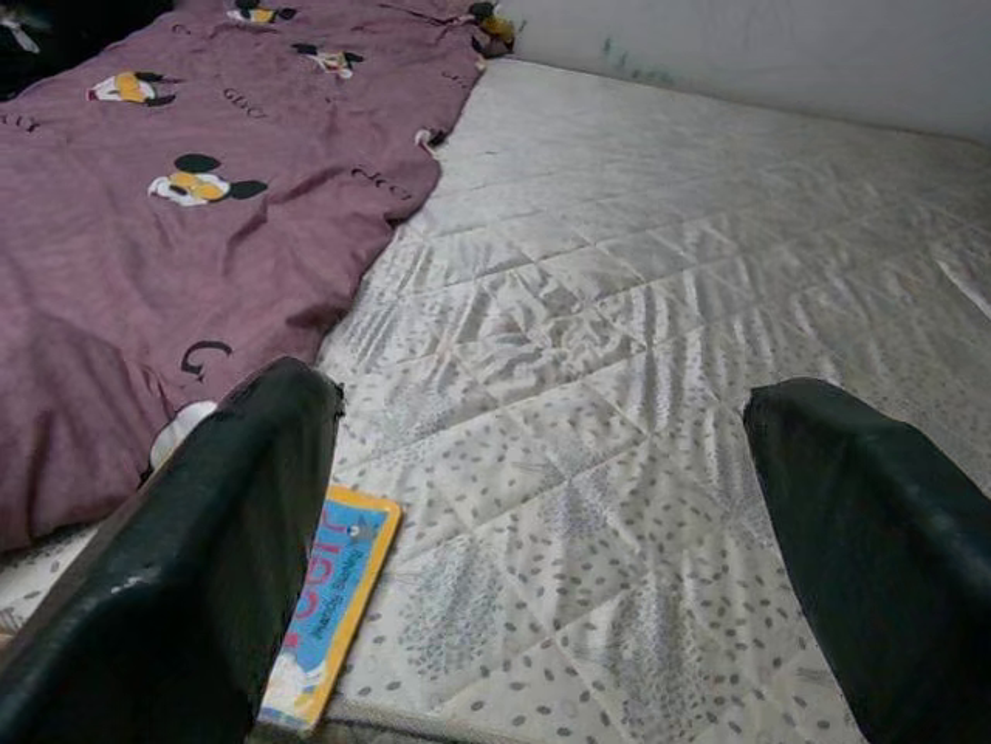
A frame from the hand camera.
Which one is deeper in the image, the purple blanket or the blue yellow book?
My answer is the purple blanket.
